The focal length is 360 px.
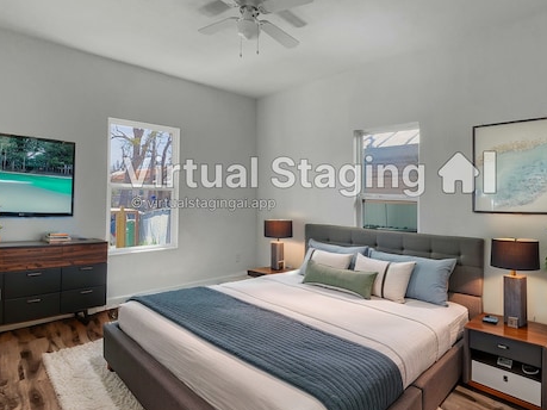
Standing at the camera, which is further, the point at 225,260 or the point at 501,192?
the point at 225,260

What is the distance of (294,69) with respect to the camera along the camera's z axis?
13.9 ft

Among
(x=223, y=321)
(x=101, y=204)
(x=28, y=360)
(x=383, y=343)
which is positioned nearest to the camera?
(x=383, y=343)

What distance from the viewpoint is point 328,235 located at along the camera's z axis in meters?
4.30

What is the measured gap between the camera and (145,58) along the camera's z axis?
4193 millimetres

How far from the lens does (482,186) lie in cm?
301

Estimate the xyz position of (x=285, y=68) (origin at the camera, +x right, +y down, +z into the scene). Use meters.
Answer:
(0.15, -1.66, 4.23)

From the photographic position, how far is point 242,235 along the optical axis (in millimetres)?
5571

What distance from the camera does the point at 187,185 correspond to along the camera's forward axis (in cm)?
503

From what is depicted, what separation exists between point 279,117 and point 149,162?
1.86m

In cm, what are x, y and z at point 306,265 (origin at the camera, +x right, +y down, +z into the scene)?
(37, 62, 381)

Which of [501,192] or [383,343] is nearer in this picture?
[383,343]

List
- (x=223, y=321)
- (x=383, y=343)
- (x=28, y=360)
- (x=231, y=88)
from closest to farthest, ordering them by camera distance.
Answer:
(x=383, y=343) → (x=223, y=321) → (x=28, y=360) → (x=231, y=88)

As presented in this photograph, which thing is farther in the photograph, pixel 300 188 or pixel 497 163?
pixel 300 188

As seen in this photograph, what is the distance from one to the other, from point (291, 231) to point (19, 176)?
2972 millimetres

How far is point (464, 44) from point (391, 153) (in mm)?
1289

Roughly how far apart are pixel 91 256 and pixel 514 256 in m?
3.92

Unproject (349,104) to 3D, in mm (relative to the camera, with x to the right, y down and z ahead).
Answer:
(927, -1219, 4167)

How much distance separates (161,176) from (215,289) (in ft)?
6.77

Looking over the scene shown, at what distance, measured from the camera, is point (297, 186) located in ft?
16.2

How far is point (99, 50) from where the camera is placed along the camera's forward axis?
4.03 meters

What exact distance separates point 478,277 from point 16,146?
4.56 m

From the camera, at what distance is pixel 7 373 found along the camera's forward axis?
10.1 ft
